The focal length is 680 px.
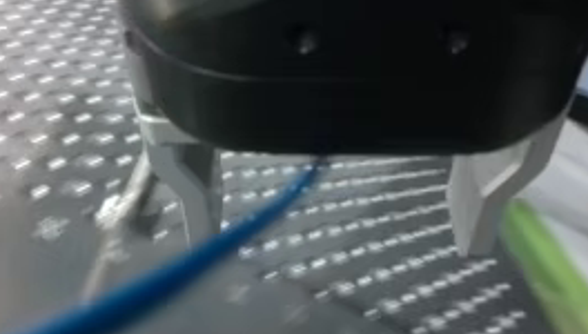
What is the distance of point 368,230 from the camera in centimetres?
29.7

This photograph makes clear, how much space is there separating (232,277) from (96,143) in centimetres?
7.6

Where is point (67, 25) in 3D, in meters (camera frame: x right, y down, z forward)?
(-0.112, -0.070, 0.340)

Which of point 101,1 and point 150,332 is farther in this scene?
point 101,1

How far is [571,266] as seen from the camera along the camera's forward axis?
0.381 meters

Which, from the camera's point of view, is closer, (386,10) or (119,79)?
(386,10)

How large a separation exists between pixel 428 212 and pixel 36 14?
21.8 centimetres

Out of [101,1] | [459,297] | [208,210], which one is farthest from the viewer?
[101,1]

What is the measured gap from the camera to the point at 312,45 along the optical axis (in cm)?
8.0

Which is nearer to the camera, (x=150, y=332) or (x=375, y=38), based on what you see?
(x=375, y=38)

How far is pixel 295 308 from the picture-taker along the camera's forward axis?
220 mm

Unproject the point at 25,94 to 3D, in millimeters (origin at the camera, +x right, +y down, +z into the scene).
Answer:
(-102, -27, 260)

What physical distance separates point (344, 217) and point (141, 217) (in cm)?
10.3

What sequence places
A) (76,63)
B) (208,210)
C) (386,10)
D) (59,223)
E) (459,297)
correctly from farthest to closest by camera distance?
1. (76,63)
2. (459,297)
3. (59,223)
4. (208,210)
5. (386,10)

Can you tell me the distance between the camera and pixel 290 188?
29.7cm

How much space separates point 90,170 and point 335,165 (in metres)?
0.143

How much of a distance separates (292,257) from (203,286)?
0.048 m

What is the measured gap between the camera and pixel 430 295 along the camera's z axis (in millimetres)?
273

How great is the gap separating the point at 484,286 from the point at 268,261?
4.63 inches

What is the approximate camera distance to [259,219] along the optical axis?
0.852 ft

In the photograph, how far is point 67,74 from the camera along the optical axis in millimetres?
292

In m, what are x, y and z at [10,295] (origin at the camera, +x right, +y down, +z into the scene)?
(-0.071, 0.032, 0.168)

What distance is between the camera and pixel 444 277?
0.292m
